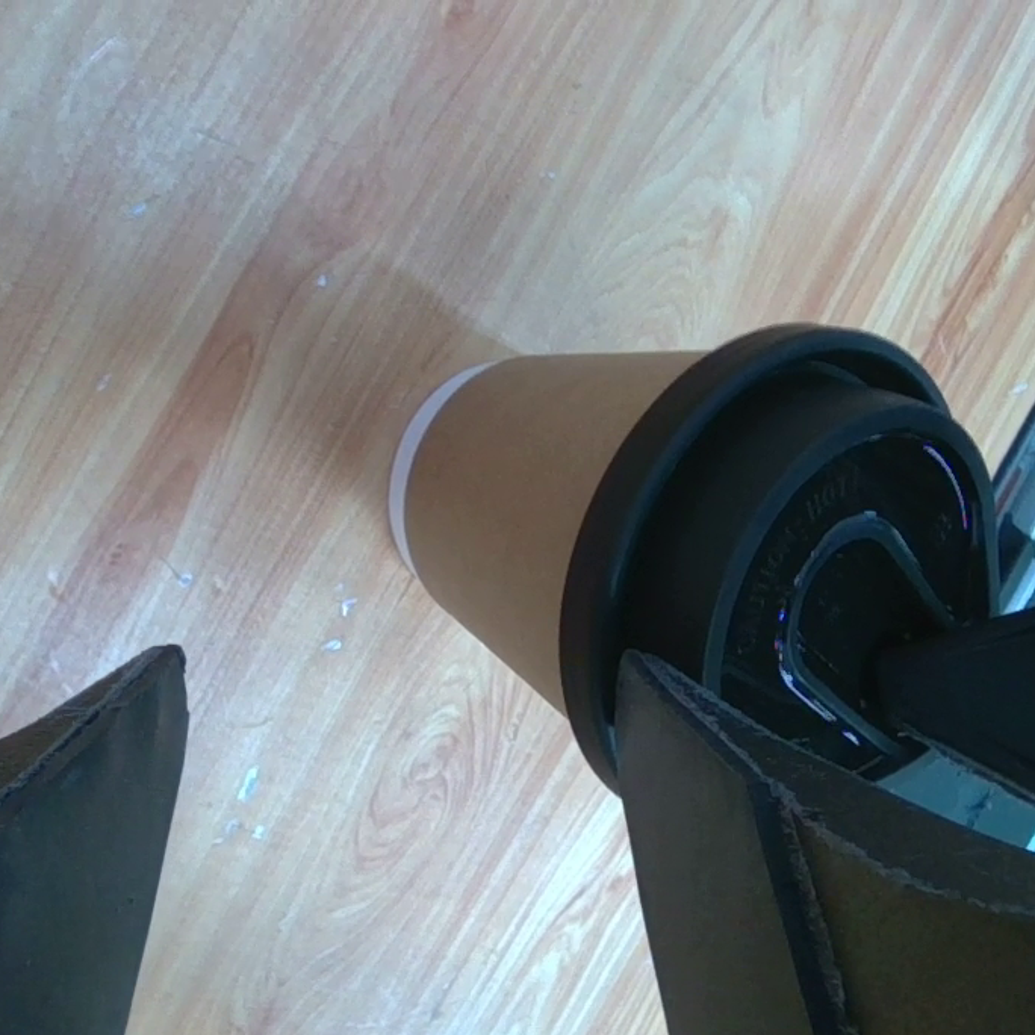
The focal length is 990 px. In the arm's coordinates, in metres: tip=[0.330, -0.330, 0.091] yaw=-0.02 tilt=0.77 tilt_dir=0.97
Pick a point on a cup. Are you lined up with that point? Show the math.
Cup: pixel (513, 524)
Where the gripper would land if lowered vertically: (238, 563)
Gap right in the picture ≈ 0.031 m
Gap up in the picture ≈ 0.018 m
Picture right, in the arm's axes = (cos(yaw), sin(yaw)) = (cos(-0.02), sin(-0.02)) = (1.000, -0.020)
Picture up, in the arm's axes = (-sin(yaw), cos(yaw)) = (0.020, 1.000)
Move = gap right × picture right + gap up × picture up = 0.031 × (1.000, -0.020) + 0.018 × (0.020, 1.000) = (0.031, 0.017) m
New position = tip + move = (0.330, -0.330) + (0.031, 0.017) = (0.361, -0.313) m
Length of the move = √(0.031² + 0.017²) = 0.035 m
Lined up (within 0.02 m)? 0.035 ≥ 0.02, so no
